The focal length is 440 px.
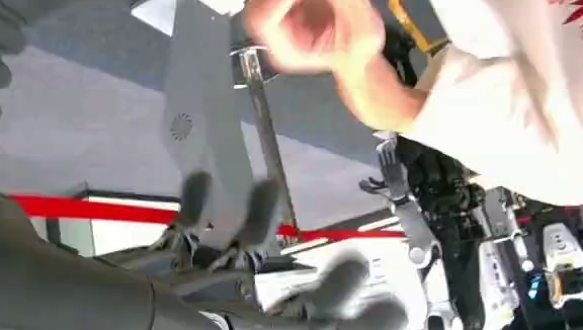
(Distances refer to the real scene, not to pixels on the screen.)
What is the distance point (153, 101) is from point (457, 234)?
157.9cm

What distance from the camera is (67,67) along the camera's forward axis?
1.839 m

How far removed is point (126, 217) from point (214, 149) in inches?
13.90

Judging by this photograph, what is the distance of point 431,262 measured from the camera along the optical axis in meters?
1.668

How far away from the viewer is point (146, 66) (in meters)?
1.967

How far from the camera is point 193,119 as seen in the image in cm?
140.5

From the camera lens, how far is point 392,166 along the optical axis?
1.904m

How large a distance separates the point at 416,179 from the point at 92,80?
149.4cm

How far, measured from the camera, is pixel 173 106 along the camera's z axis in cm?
146.9

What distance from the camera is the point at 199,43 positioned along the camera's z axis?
1483mm

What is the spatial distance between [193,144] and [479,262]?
3.919ft

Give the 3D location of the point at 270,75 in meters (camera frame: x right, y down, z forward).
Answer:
(-0.109, -0.474, 2.358)

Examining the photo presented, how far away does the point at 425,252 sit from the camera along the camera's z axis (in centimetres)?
166.7

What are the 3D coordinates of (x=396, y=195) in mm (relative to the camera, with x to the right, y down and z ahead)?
(434, 129, 1808)

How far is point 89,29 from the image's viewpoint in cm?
169.0

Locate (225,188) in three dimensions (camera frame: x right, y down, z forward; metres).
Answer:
(-0.203, 0.074, 1.348)
